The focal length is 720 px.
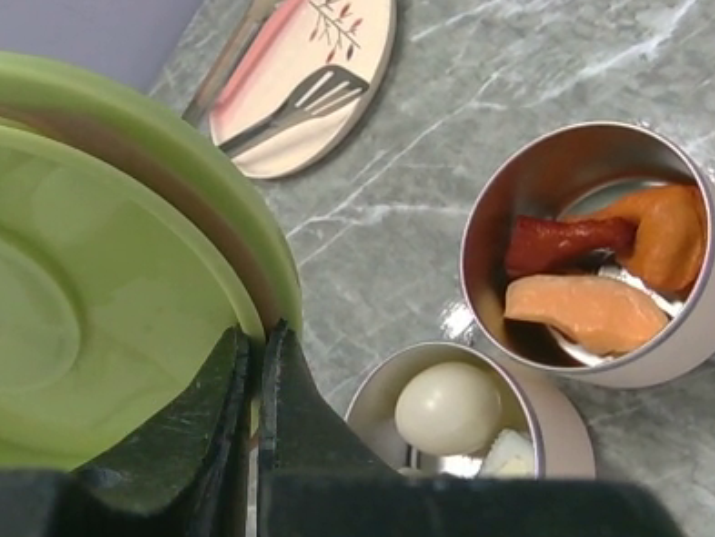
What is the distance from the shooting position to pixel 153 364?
152mm

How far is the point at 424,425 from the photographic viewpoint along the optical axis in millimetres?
376

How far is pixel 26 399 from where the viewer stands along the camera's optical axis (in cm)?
16.3

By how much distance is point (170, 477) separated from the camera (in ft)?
0.237

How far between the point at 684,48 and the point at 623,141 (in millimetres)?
88

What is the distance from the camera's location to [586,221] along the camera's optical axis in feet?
1.203

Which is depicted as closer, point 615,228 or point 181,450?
point 181,450

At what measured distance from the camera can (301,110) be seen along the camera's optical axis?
54.8 centimetres

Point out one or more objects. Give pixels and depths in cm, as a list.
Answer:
- pink plate (364, 60): 53.6 cm
- green lid (2, 295): 14.1 cm
- whitish ball (450, 408): 37.0 cm

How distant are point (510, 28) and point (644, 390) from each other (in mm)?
240

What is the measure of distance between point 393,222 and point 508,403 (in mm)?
161

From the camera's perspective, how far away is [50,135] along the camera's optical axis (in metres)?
0.116

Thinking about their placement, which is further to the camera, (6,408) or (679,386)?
(679,386)

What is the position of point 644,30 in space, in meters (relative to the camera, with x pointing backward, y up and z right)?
(-0.402, 0.130, 0.156)

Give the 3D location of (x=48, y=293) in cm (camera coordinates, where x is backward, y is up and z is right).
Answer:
(-13.9, -0.5, -6.3)

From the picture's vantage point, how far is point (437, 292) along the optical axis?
1.473ft

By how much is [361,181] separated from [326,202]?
0.034 m

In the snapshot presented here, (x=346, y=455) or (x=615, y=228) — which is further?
(x=615, y=228)
